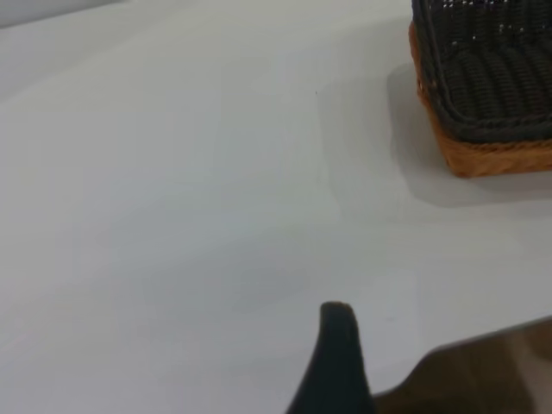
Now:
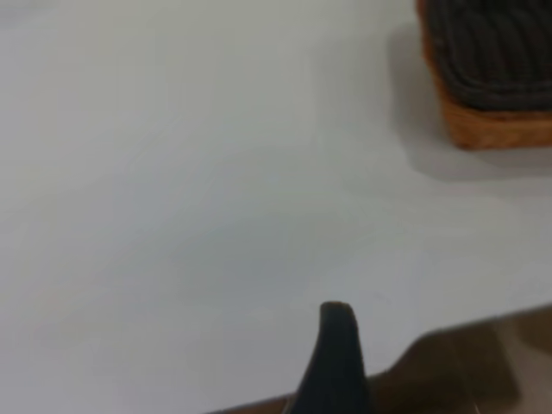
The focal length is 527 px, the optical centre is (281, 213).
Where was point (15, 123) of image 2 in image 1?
[46, 169]
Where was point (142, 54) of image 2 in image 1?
[161, 101]
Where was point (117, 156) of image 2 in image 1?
[142, 195]
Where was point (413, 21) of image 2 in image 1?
[411, 63]
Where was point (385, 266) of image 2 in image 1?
[394, 288]
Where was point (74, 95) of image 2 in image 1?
[100, 140]
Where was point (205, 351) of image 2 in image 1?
[230, 374]
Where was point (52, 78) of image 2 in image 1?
[79, 126]
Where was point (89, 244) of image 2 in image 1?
[119, 278]
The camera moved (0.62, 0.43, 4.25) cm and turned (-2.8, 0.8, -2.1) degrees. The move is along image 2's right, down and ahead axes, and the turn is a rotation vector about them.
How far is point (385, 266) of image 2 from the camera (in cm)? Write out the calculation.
Same point in image 1: (394, 288)
Lens distortion: small
With the camera's turn undone = (394, 288) rotated by (2.8, -0.8, 2.1) degrees = (383, 266)
Shift in x = 383 - 385 = -2 px, too small to triangulate
Depth by eye ≈ 49.1 cm
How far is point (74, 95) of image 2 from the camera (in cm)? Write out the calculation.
Same point in image 1: (100, 140)
Lens distortion: small
With the camera's turn undone = (100, 140) rotated by (2.8, -0.8, 2.1) degrees = (93, 106)
Shift in x = 93 - 74 = 19 px
Pixels from centre = 93 - 281 = -188 px
Depth = (focal length * move right - pixels from centre * move ahead) / shift = (527 * 0.62 - (-188) * 4.25) / 19 = (326.74 - (-799)) / 19 = 1125.74 / 19 = 59.2 cm
